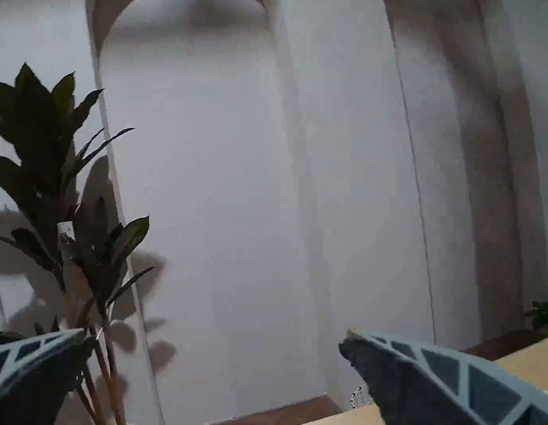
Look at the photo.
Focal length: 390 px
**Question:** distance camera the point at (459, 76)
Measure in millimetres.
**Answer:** 2112 mm

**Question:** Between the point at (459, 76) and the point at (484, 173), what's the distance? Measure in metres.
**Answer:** 0.537 m

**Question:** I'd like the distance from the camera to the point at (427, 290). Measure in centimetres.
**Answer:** 179.7 cm

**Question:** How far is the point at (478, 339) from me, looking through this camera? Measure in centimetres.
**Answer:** 214.9 cm

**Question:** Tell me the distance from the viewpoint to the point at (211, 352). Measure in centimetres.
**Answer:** 171.5 cm

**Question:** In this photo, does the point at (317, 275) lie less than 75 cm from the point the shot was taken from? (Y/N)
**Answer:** N

